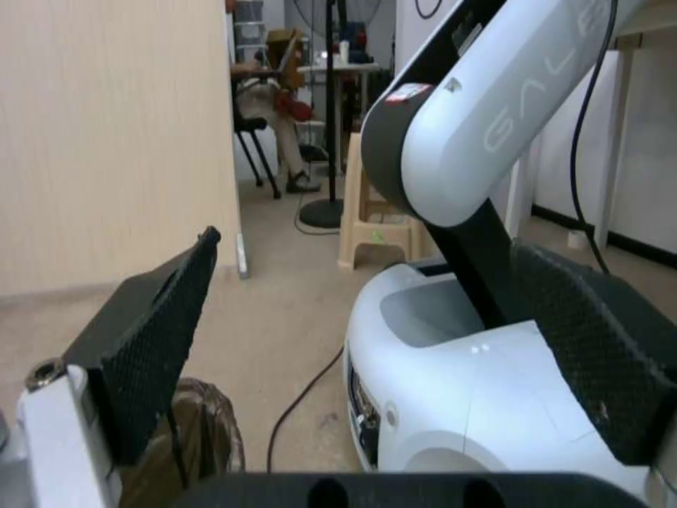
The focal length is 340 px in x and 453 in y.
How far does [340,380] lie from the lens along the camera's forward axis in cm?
85.5

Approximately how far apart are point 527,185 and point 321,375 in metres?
1.51

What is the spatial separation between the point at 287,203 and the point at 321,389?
4.929ft

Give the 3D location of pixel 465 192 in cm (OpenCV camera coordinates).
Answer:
(15.4, -5.8, 41.9)

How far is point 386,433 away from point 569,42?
0.45 meters

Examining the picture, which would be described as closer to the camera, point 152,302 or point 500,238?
point 152,302

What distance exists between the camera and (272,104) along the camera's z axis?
2.18 m

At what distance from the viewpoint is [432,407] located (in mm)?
454

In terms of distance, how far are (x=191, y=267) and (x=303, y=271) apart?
129.1 cm

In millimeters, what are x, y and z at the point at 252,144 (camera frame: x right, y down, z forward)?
(-646, -609, 2528)

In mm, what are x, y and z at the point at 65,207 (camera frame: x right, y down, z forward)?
(-975, -128, 1208)

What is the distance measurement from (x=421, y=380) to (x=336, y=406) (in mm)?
350

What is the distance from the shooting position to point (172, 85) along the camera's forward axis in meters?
1.22

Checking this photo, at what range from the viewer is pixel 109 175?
4.027 ft

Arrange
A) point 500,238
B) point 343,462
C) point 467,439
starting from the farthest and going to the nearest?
point 343,462, point 500,238, point 467,439

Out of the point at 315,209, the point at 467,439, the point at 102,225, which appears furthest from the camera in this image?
the point at 315,209

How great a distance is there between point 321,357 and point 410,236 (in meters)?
0.57

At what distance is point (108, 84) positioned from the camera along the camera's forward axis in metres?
1.17

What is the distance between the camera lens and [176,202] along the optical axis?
1314mm

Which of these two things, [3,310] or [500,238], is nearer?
[500,238]

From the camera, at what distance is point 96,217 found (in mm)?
1244

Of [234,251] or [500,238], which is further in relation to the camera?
[234,251]

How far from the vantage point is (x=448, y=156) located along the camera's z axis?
404 millimetres
